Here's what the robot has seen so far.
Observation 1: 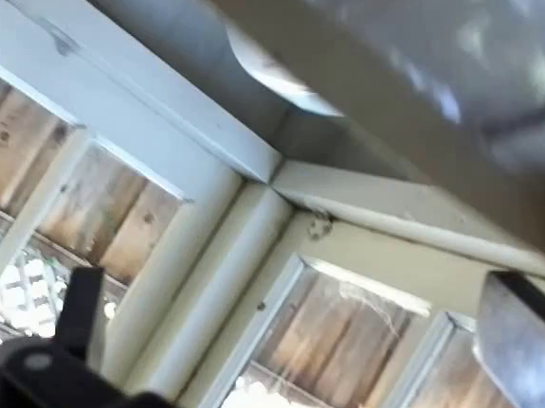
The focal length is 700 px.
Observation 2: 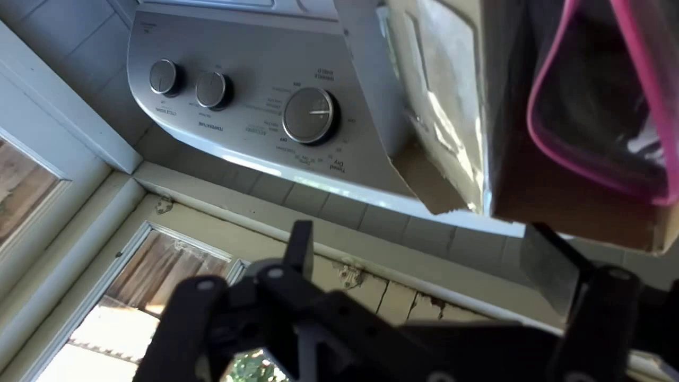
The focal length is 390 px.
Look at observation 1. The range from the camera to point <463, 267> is 29.5 inches.
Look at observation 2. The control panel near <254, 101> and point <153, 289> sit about 18.9 inches from each other.
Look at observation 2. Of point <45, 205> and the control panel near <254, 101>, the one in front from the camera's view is the control panel near <254, 101>.
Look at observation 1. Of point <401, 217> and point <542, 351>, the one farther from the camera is point <401, 217>.
